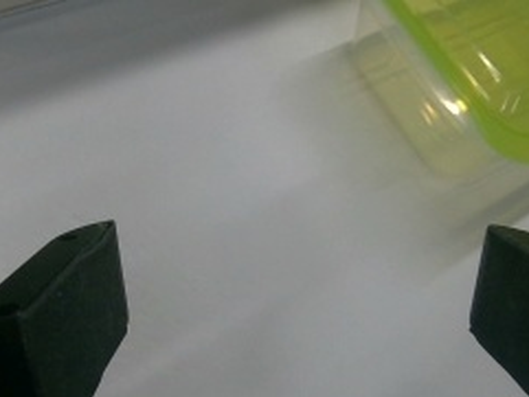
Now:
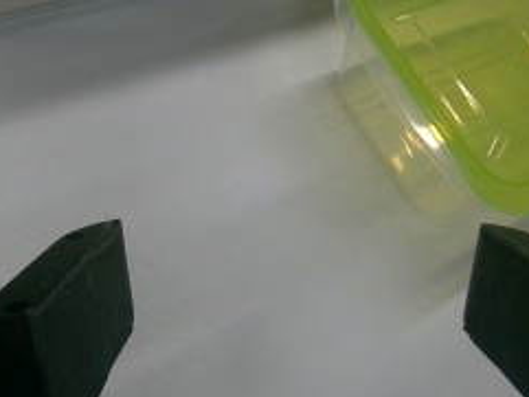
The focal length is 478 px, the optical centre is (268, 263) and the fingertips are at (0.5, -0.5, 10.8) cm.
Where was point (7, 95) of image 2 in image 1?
out of view
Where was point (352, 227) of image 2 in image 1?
[366, 194]
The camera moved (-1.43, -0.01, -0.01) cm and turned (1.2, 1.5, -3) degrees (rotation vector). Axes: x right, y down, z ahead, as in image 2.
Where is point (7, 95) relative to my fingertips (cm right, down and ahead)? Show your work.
Match in image 1: out of view, so can't triangulate
Depth ≈ 18.1 cm
Right of the camera = (x - centre x) * depth / focal length = (7 - 268) * 18.1 / 478 = -9.9 cm
Down from the camera = (y - centre y) * depth / focal length = (95 - 263) * 18.1 / 478 = -6.4 cm
From the fingertips = (right, down, depth) - fingertips = (-9.9, -6.4, 18.1) - (0.5, -0.5, 10.8) = (-10.4, -5.9, 7.3) cm
Would the fingertips close on that exact spot? no
